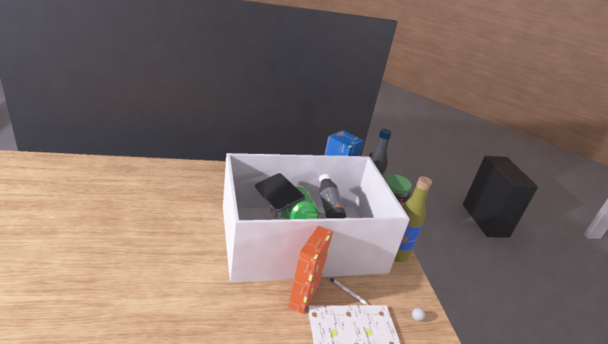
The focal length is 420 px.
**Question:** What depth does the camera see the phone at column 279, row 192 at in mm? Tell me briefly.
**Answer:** Somewhere near 981 millimeters.

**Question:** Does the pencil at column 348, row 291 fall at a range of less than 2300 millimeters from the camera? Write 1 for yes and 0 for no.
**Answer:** 1

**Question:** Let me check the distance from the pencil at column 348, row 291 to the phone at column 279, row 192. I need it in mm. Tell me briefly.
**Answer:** 273 millimeters

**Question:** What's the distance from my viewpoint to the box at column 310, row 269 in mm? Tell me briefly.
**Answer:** 810 millimeters from the camera.

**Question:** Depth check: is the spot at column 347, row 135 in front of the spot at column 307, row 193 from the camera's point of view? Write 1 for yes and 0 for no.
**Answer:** 0

